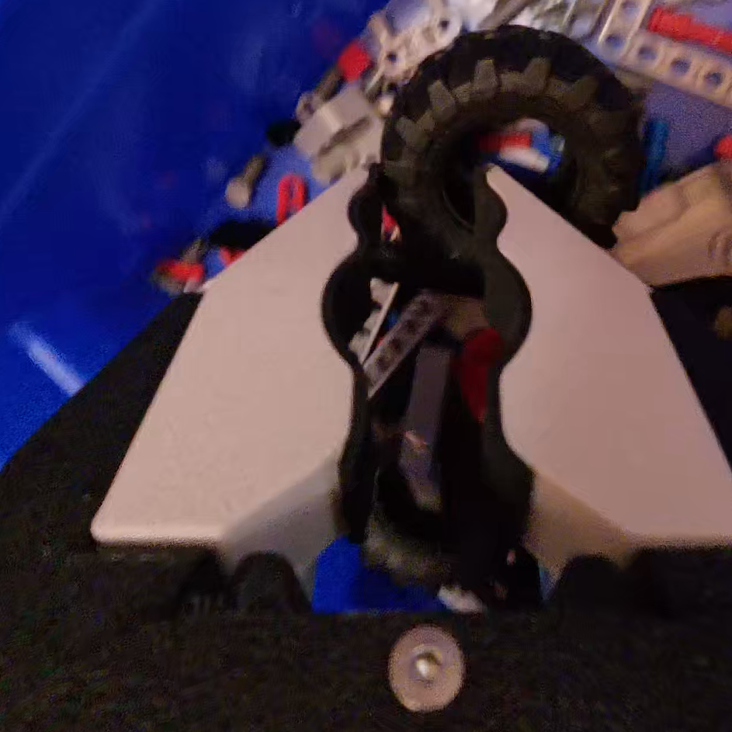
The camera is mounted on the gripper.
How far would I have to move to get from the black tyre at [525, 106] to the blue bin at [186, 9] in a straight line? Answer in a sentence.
I'd say 2.5 inches.
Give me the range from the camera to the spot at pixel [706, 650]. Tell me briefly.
2.1 inches, roughly.
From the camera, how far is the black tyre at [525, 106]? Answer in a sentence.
The black tyre at [525, 106] sits about 4.4 inches away.
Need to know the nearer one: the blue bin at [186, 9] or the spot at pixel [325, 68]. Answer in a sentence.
Pretty sure it's the blue bin at [186, 9].
